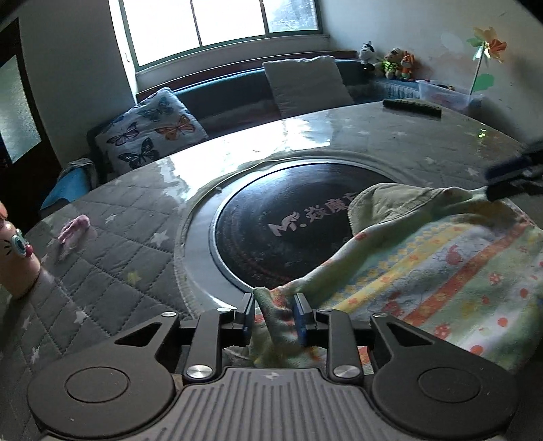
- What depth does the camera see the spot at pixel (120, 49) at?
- 48 in
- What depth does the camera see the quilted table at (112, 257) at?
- 11 in
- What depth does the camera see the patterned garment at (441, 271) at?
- 6 in
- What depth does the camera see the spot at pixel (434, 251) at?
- 7 in
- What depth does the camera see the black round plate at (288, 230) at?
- 10 in
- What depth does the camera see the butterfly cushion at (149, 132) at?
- 52 in
